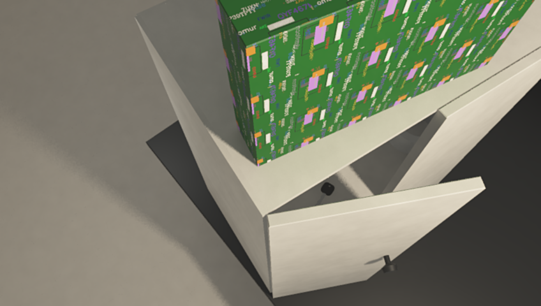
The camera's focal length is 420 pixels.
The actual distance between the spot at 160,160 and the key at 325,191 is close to 0.57m.
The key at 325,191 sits 0.77m from the camera.
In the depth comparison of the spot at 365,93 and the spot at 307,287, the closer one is the spot at 365,93.
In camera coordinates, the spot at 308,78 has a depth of 0.34m.
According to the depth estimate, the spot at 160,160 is 1.16m from the camera.
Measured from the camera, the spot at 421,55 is 0.40m away.
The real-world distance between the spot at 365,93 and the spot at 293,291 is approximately 0.65m.
